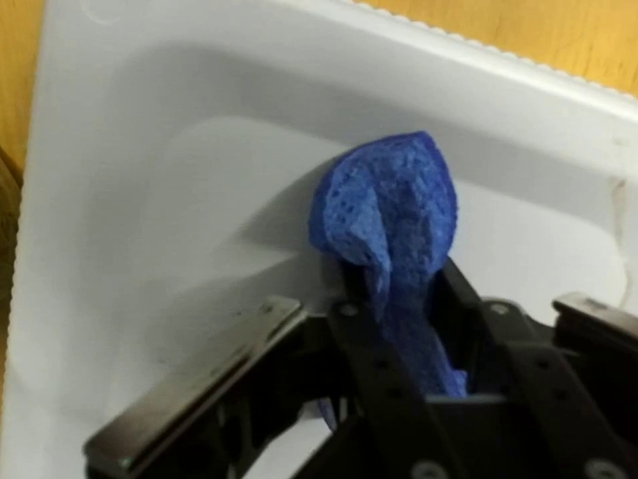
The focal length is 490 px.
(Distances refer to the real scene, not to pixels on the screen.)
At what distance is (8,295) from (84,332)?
0.217m

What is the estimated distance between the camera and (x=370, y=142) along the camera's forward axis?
160mm

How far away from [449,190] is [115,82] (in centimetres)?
11.2

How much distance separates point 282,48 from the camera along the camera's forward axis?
15.4 centimetres

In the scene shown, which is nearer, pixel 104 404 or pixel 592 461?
pixel 592 461

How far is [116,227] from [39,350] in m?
0.067

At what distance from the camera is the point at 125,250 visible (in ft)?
0.597

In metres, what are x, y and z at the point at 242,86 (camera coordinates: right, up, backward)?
(-0.025, 0.050, -0.159)

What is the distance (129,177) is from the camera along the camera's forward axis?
171mm

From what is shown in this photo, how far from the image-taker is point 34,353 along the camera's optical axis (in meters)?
0.198

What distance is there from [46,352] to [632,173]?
23.0 centimetres

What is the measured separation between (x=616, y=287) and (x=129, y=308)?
0.614 ft

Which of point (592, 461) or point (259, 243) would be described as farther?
point (259, 243)

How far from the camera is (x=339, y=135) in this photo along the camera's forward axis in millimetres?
164

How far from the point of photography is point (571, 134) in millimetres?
162

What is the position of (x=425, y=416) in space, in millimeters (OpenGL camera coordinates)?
(19, -32, -87)

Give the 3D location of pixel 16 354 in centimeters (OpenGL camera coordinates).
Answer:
(-12.4, -4.7, -19.8)

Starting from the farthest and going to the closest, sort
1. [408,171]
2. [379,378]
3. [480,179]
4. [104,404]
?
1. [104,404]
2. [480,179]
3. [408,171]
4. [379,378]

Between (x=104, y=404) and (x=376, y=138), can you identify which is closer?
(x=376, y=138)

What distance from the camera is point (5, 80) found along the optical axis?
0.995 feet

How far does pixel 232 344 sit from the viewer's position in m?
0.112

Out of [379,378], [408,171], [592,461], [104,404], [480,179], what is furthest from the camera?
[104,404]

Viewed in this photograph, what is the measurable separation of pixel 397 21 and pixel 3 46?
26.5 cm
